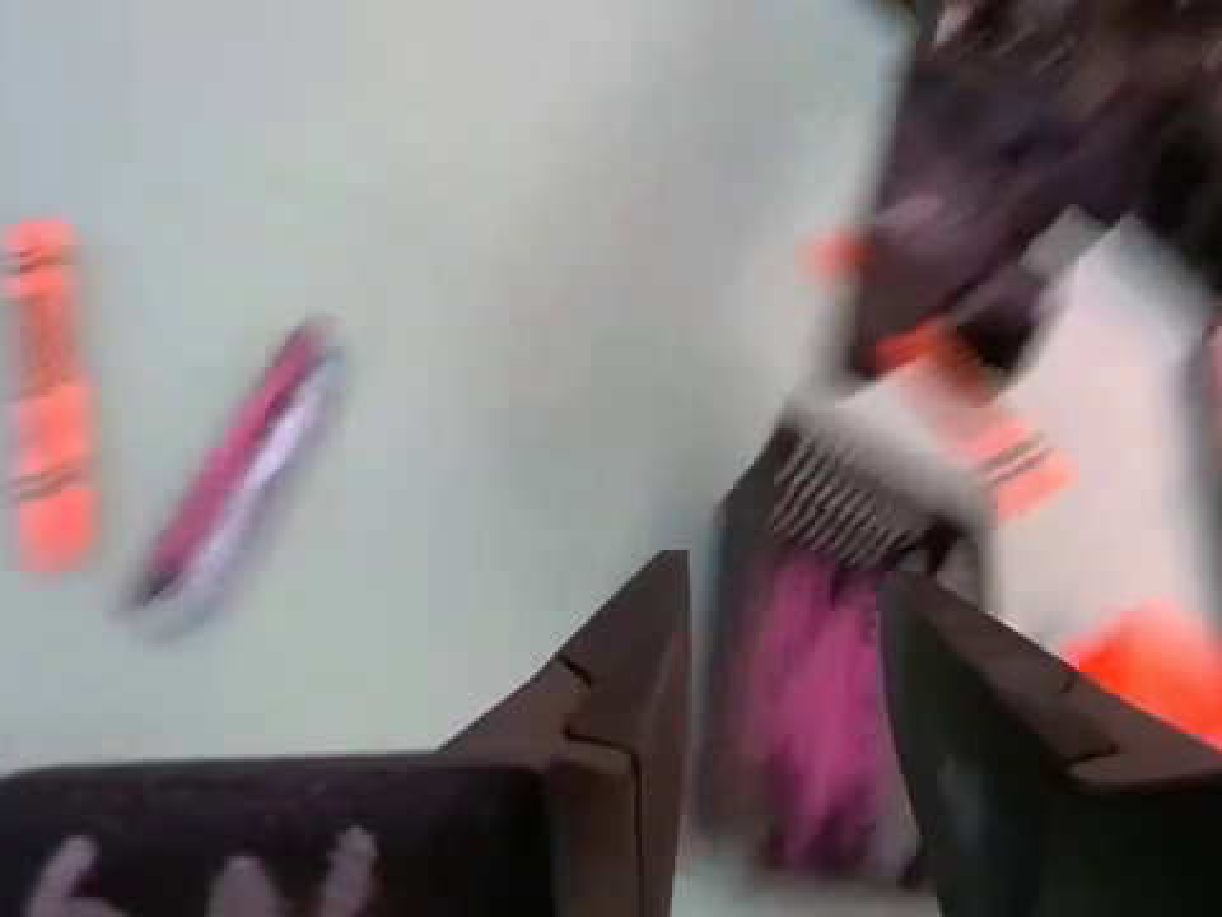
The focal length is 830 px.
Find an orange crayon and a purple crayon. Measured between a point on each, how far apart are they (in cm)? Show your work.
Orange crayon: at (47, 385), depth ~ 20.4 cm
Purple crayon: at (240, 469), depth ~ 22.0 cm
Gap across the image ~ 4.5 cm
Depth gap = 22.0 - 20.4 = 1.6 cm
Total distance = sqrt(gap across the image**2 + depth gap**2) = sqrt(4.5**2 + 1.6**2) = 4.8 cm
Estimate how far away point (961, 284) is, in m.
0.203
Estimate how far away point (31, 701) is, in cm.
17.9
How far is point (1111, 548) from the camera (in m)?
0.483
